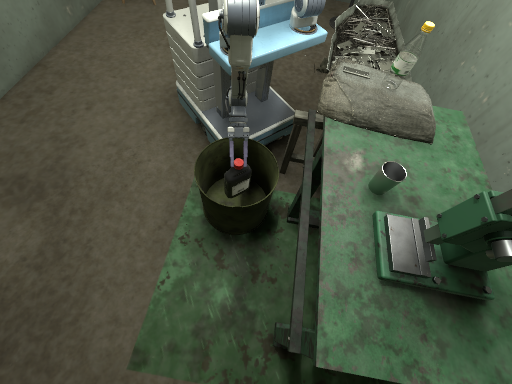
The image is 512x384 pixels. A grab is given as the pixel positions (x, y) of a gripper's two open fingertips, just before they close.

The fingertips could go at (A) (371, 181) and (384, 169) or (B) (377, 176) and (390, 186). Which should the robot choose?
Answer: A

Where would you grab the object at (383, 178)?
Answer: [[371, 172], [395, 191]]

